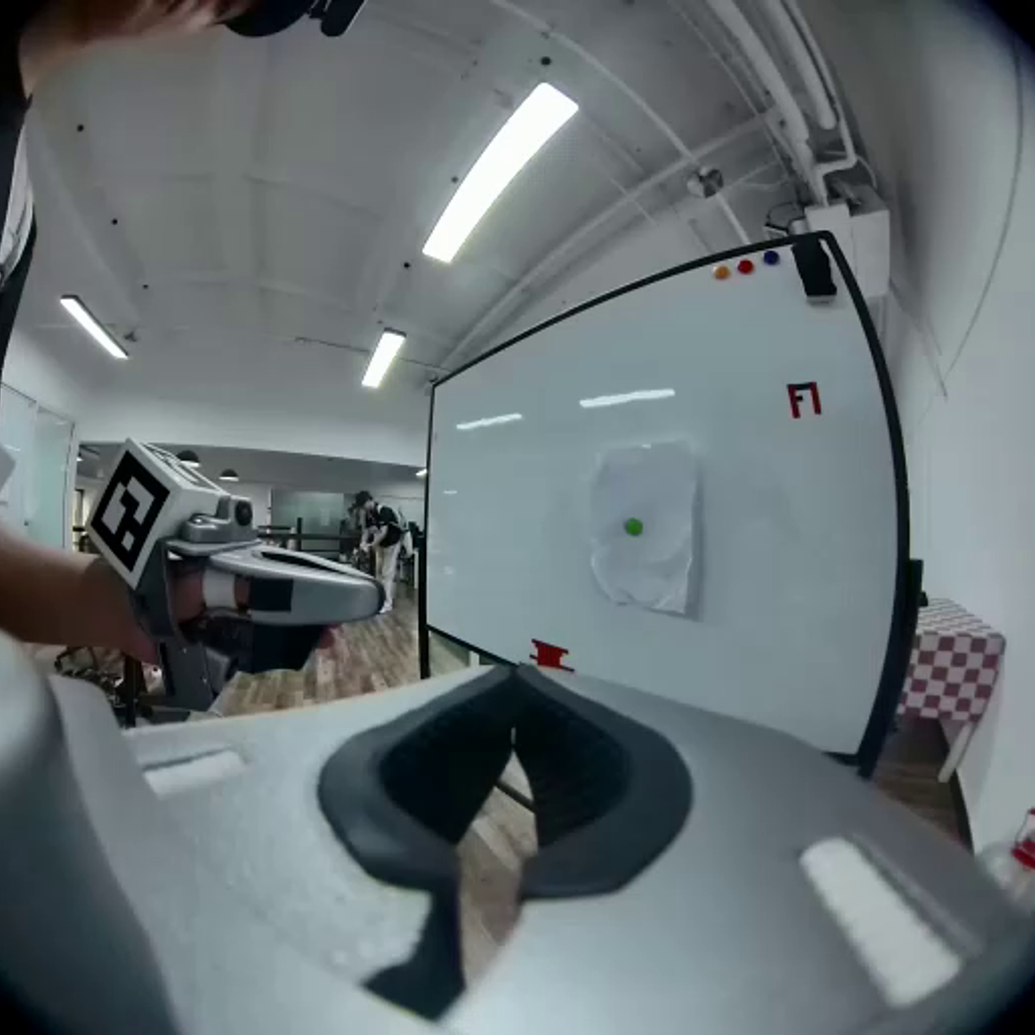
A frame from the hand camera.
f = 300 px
What is the real-world size of the paper at its longest?
[a] 29.5 cm
[b] 18.2 cm

a

